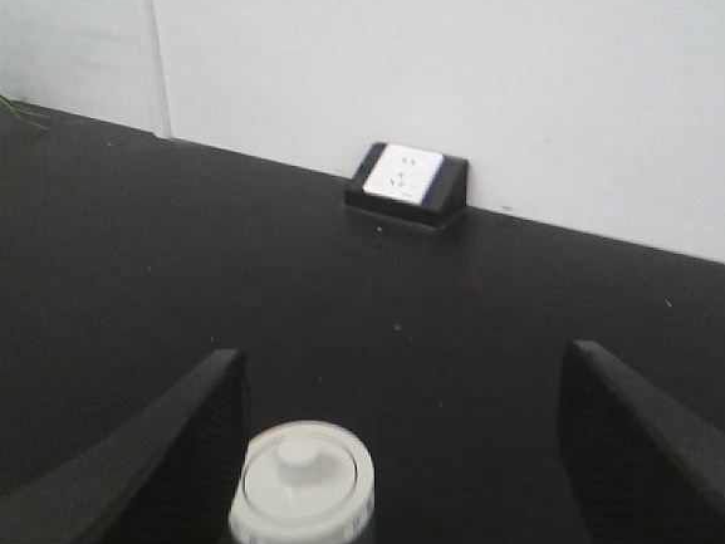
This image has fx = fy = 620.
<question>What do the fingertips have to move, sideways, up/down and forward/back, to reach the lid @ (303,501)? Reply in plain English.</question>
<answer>It's 5.0 cm left, 17.4 cm down and 15.2 cm forward.</answer>
